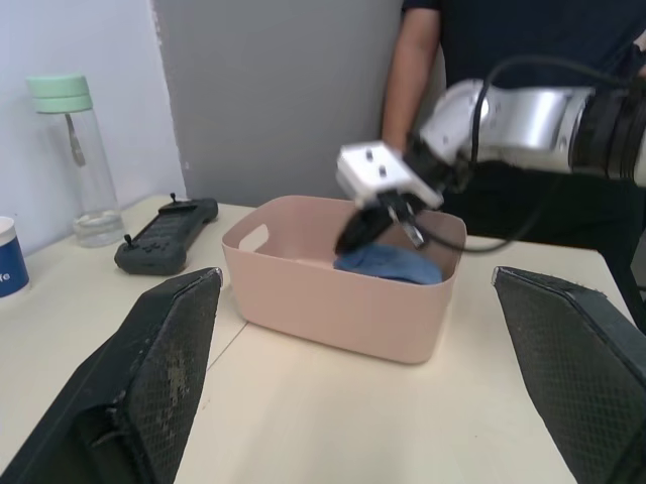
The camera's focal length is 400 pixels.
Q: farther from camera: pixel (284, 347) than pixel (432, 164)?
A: yes
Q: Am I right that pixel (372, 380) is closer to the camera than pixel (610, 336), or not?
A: no
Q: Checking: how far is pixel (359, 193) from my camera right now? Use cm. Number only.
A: 31.8
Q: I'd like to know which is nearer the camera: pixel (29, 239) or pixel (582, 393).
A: pixel (582, 393)
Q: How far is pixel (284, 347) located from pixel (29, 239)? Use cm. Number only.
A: 45.1
